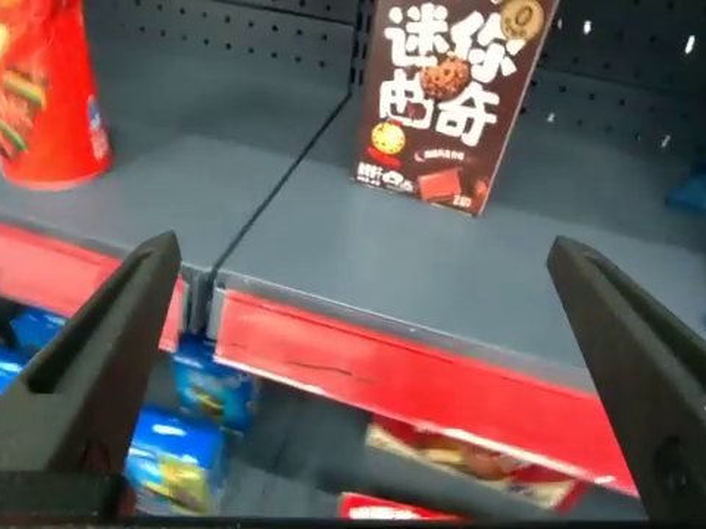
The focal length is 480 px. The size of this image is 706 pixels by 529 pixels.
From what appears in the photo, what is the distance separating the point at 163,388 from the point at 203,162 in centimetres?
40.5

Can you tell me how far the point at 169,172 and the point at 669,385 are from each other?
0.30 metres

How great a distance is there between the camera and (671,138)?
0.42 metres

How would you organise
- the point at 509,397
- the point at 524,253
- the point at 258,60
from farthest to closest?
1. the point at 258,60
2. the point at 524,253
3. the point at 509,397

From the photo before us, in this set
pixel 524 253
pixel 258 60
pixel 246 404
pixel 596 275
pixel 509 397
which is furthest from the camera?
pixel 246 404

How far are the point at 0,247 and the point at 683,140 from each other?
509 millimetres

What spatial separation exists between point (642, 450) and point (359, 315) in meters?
0.16

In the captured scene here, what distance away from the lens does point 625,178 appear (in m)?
0.39

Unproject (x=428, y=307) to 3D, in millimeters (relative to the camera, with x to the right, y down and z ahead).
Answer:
(38, 22, 247)

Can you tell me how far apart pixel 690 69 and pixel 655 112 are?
3.7 cm

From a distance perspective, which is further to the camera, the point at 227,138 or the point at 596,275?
the point at 227,138

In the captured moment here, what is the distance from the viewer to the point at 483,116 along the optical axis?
10.63 inches

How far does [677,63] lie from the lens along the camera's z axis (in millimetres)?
390

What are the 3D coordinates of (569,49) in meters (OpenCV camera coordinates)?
(0.176, -0.176, 0.400)

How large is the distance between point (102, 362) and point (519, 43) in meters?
0.24

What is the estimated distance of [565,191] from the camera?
0.36m

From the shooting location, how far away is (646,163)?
0.42m

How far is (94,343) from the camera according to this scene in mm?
85

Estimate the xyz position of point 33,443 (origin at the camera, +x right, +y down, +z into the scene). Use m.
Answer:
(-0.045, 0.025, 0.065)

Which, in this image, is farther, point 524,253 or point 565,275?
point 524,253

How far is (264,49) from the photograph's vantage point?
460mm

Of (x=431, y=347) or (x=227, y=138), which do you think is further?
(x=227, y=138)

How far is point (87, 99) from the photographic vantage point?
27.3cm
